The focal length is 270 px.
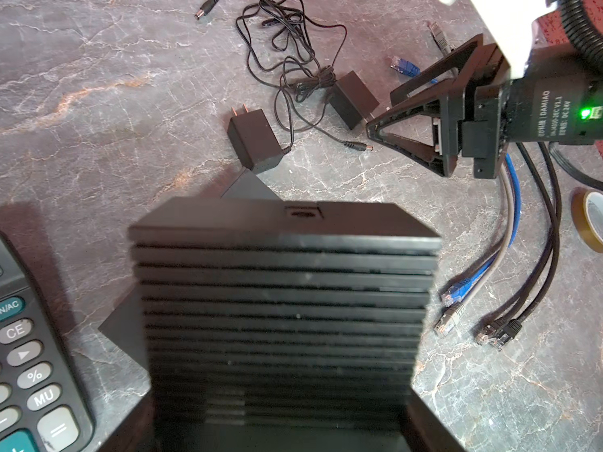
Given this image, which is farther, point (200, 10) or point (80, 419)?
point (200, 10)

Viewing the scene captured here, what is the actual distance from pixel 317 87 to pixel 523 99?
188 millimetres

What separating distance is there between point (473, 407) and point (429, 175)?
9.65 inches

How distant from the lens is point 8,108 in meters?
0.197

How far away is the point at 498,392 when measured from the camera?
0.321m

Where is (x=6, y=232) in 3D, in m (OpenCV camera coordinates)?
(-0.218, 0.004, 0.179)

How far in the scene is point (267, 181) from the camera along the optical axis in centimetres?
27.3

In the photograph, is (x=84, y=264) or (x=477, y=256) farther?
(x=477, y=256)

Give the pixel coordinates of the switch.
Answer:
(284,303)

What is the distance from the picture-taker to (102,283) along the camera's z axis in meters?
0.196

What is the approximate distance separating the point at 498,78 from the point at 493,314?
0.266 meters

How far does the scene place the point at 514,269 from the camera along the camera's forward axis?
38.3 cm

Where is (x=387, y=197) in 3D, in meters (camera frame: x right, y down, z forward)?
(0.097, -0.031, 0.330)

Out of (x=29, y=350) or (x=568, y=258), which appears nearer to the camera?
(x=29, y=350)

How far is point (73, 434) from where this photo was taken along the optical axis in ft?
0.517

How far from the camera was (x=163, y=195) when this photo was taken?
9.04 inches

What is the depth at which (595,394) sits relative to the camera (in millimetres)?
380

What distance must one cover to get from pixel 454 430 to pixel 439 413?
2.2 centimetres
